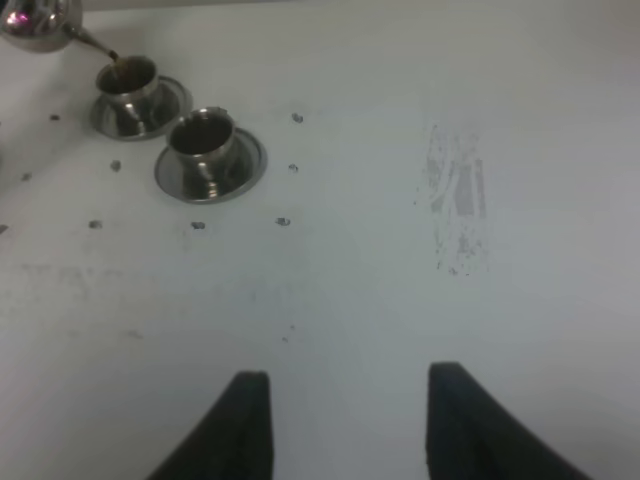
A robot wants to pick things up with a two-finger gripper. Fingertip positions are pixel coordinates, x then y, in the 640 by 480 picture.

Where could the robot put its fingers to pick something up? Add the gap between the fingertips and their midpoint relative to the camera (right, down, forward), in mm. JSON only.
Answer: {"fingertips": [[96, 114], [179, 87]], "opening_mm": 82, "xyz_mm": [-174, -138, 587]}

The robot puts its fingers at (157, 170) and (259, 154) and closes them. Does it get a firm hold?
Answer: Yes

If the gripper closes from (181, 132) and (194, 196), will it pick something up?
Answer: Yes

